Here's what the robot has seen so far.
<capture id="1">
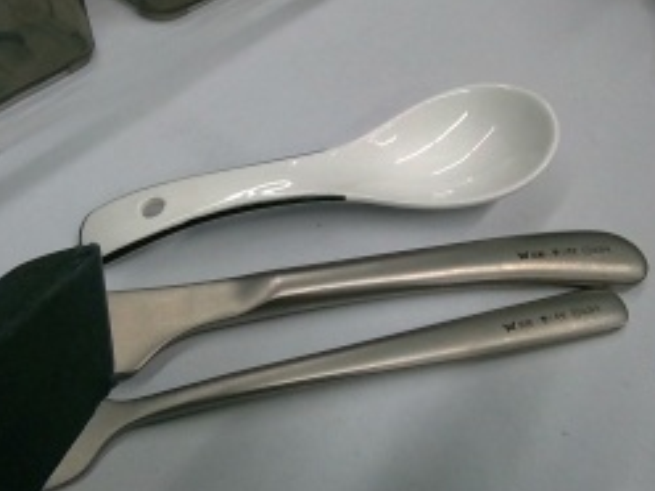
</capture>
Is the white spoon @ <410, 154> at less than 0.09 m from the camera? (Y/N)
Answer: N
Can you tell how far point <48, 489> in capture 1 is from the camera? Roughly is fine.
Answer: about 0.11 m
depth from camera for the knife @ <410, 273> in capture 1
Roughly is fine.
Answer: about 0.15 m
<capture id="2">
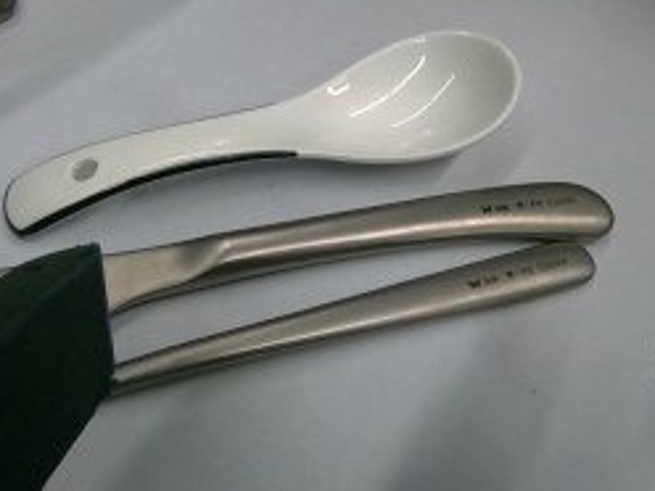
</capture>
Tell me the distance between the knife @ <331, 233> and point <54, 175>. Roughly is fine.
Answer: about 0.07 m
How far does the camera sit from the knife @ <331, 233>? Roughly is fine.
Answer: about 0.14 m
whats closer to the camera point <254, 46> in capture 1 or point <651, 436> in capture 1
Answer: point <651, 436> in capture 1
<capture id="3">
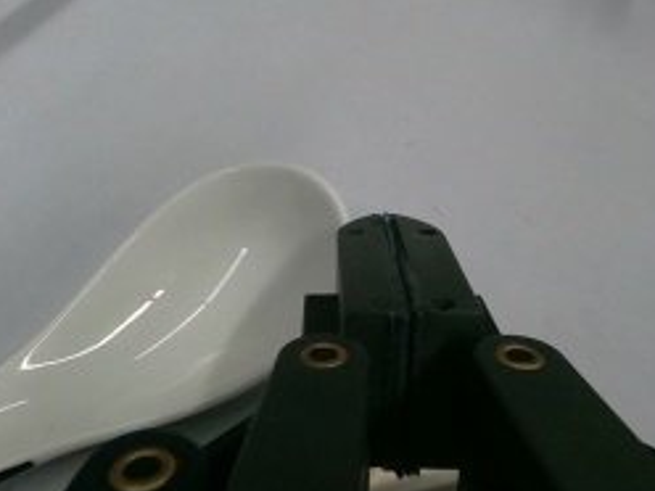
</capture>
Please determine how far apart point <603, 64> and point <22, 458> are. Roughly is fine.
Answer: about 0.19 m
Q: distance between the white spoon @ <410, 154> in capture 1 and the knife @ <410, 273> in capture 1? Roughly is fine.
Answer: about 0.04 m
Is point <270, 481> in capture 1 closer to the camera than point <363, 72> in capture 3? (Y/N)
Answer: Y
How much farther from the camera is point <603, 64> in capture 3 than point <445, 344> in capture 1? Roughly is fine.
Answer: 0.04 m
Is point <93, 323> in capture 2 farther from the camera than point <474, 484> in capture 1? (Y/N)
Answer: N
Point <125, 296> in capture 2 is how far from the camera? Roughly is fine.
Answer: about 0.12 m
